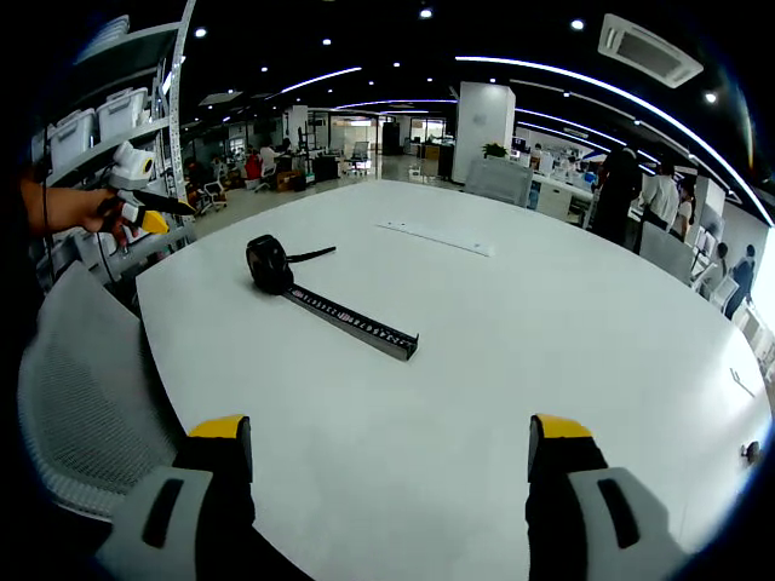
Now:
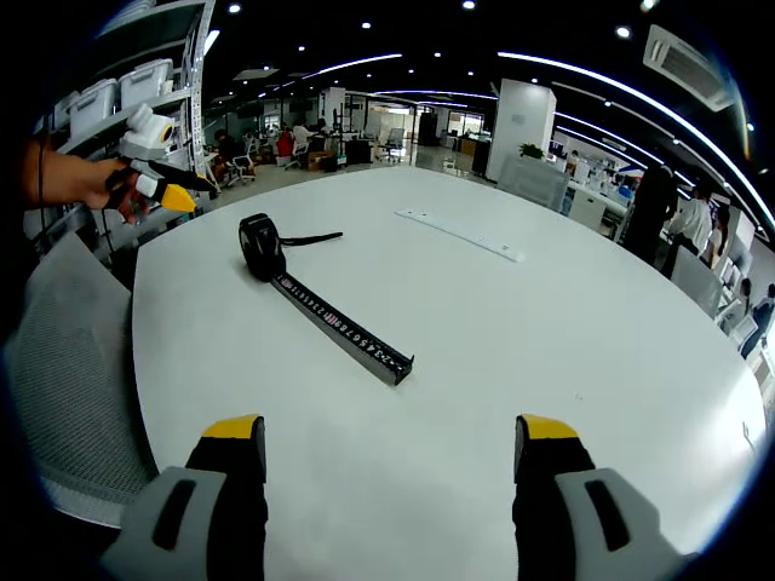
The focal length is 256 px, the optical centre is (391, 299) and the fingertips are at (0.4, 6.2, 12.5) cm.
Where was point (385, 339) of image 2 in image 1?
[392, 326]
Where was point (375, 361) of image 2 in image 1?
[388, 343]
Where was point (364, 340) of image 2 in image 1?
[375, 329]
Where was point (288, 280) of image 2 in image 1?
[299, 290]
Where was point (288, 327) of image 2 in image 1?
[305, 331]
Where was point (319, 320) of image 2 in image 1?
[334, 319]
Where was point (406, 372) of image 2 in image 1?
[414, 348]
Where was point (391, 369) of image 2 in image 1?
[402, 347]
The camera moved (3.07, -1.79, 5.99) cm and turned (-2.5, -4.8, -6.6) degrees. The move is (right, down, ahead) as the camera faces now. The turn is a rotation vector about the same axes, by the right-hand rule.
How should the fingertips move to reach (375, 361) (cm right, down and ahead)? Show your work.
Same point in image 1: (388, 343)
Lens distortion: small
Corrected for the turn = (388, 343) rotated by (2.5, 4.8, 6.6) degrees = (405, 332)
Parallax in x = 405 - 375 = 30 px
Pixels from centre = 405 - 391 = 14 px
Depth = (focal length * move right - pixels from centre * move ahead) / parallax = (256 * 3.07 - 14 * 5.99) / 30 = (785.92 - 83.86) / 30 = 702.06 / 30 = 23.4 cm
Right of the camera = (x - centre x) * depth / focal length = (375 - 391) * 23.4 / 256 = -1.5 cm
Down from the camera = (y - centre y) * depth / focal length = (361 - 299) * 23.4 / 256 = 5.7 cm
Offset = (right, down, depth) - fingertips = (-1.5, 5.7, 23.4) - (0.4, 6.2, 12.5) = (-1.9, -0.5, 10.9) cm
If I closed now, would that point be between the fingertips? no
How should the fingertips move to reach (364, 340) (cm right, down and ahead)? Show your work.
Same point in image 1: (375, 329)
Lens distortion: small
Corrected for the turn = (375, 329) rotated by (2.5, 4.8, 6.6) degrees = (394, 317)
Parallax in x = 394 - 364 = 30 px
Pixels from centre = 394 - 391 = 3 px
Depth = (focal length * move right - pixels from centre * move ahead) / parallax = (256 * 3.07 - 3 * 5.99) / 30 = (785.92 - 17.97) / 30 = 767.95 / 30 = 25.6 cm
Right of the camera = (x - centre x) * depth / focal length = (364 - 391) * 25.6 / 256 = -2.7 cm
Down from the camera = (y - centre y) * depth / focal length = (340 - 299) * 25.6 / 256 = 4.1 cm
Offset = (right, down, depth) - fingertips = (-2.7, 4.1, 25.6) - (0.4, 6.2, 12.5) = (-3.1, -2.1, 13.1) cm
If I closed now, would that point be between the fingertips? no
